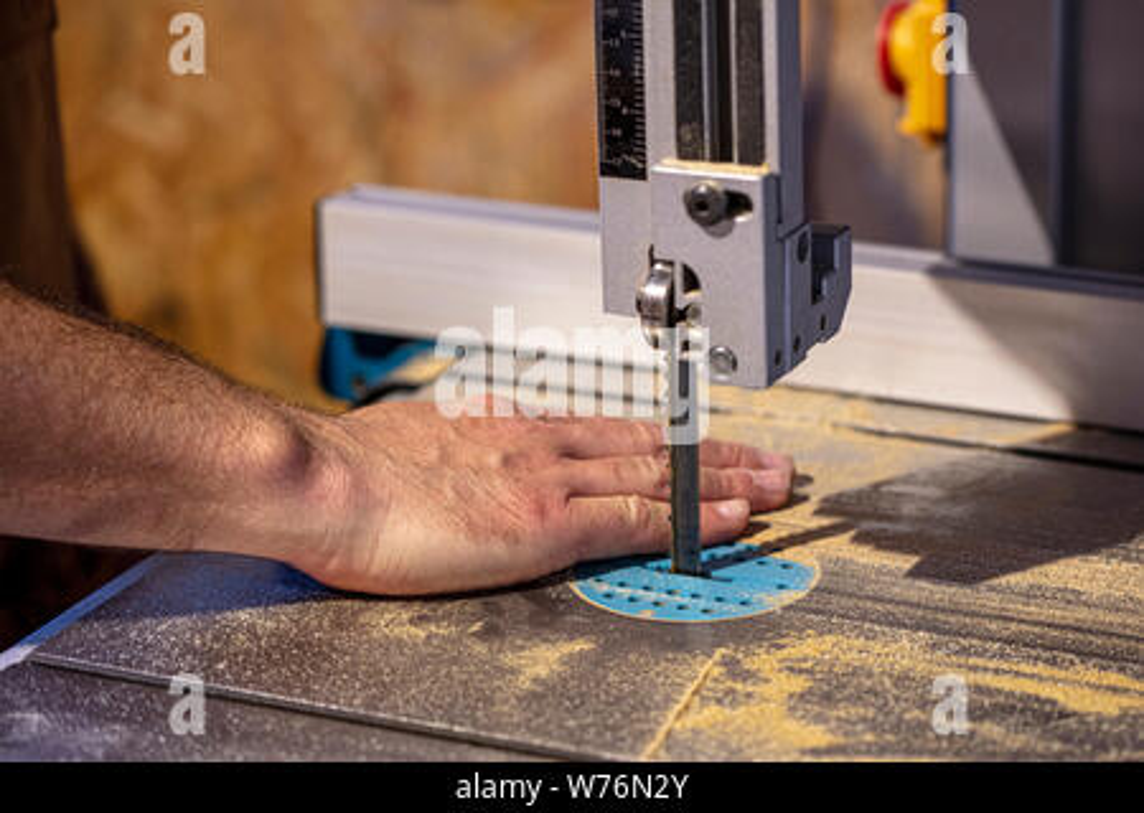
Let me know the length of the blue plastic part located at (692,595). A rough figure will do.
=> 9 cm.
